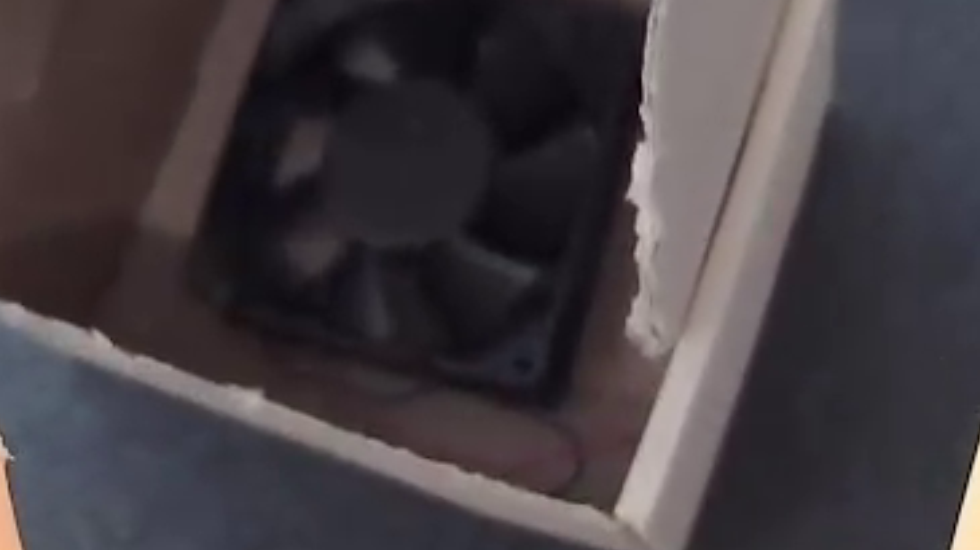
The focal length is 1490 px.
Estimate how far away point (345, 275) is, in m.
0.36
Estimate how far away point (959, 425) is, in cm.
33.5
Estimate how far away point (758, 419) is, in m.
0.35
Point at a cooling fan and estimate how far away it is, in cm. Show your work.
Location: (436, 119)
Endpoints: (237, 113), (610, 214)
Span in pixels = √((610 - 237)² + (214 - 113)²) = 386 px
Real span ≈ 9.9 cm
Depth = focal length × real span / span in pixels = 1490 × 9.9 / 386 = 38.2 cm
